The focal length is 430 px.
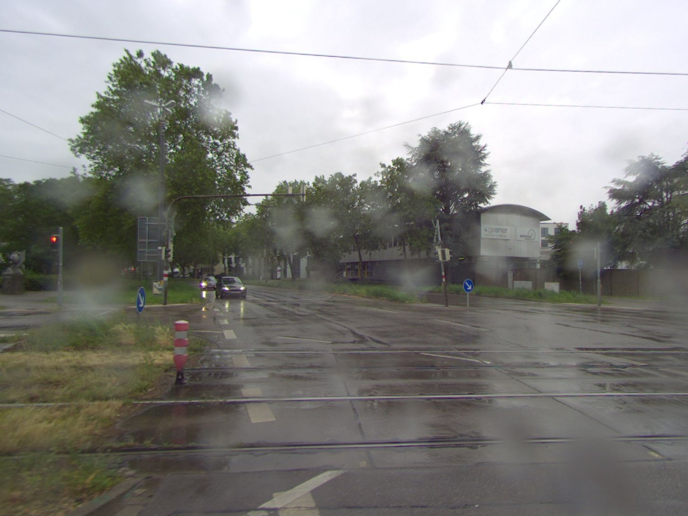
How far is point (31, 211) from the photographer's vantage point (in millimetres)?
49930

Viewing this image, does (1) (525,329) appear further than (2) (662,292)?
No

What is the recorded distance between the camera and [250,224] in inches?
2938

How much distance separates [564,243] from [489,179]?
12.5m

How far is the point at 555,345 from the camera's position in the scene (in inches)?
355

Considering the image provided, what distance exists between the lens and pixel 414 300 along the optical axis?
77.9ft

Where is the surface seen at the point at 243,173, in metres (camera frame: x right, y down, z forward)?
(-8.04, -6.50, 34.21)

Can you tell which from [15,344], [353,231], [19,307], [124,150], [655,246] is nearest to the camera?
[15,344]

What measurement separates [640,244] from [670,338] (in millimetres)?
54073

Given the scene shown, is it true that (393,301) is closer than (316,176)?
Yes

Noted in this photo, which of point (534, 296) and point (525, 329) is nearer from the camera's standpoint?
point (525, 329)

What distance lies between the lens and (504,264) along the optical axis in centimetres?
4506

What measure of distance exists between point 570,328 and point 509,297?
17899 millimetres

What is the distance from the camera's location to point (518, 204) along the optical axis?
50.3 metres

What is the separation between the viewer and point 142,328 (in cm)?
947

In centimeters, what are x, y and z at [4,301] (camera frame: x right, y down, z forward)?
(-1505, 188, 1916)

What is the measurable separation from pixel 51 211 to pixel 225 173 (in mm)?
27597

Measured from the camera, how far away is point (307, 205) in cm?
6400

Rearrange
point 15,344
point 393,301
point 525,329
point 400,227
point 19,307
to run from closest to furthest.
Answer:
point 15,344, point 525,329, point 19,307, point 393,301, point 400,227

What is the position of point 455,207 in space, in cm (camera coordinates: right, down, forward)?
(1196, -524, 4546)

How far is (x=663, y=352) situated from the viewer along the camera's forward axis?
27.2ft

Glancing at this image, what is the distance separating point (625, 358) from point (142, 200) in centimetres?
2897

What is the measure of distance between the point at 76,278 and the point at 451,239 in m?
37.5
